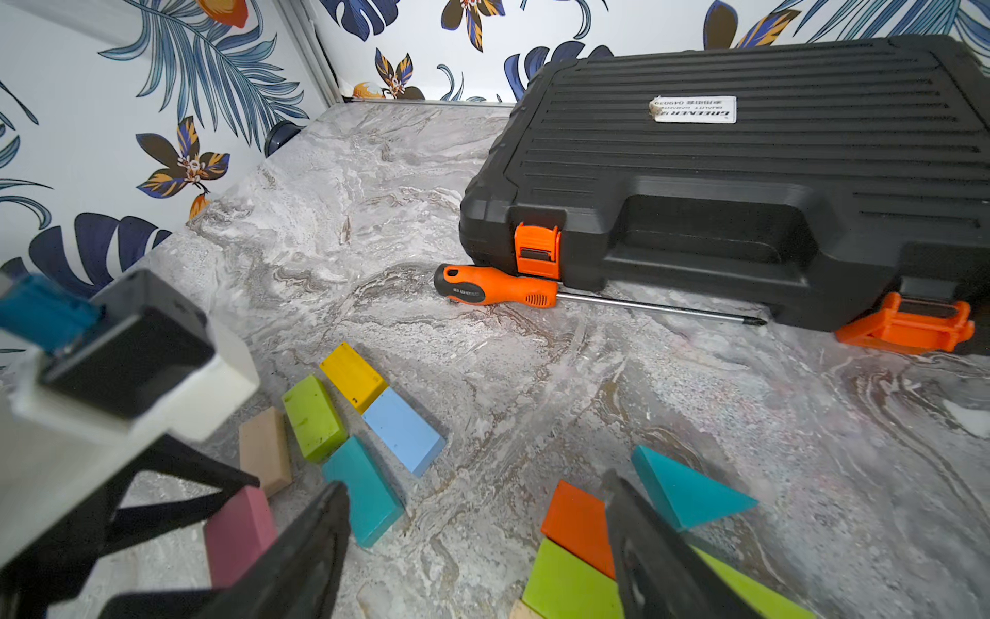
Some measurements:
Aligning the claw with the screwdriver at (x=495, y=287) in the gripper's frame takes 1.1cm right and 3.2cm down.
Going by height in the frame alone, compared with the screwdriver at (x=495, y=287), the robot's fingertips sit lower.
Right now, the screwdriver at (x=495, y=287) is 20.8cm from the gripper tips.
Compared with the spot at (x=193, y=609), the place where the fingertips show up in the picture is higher.
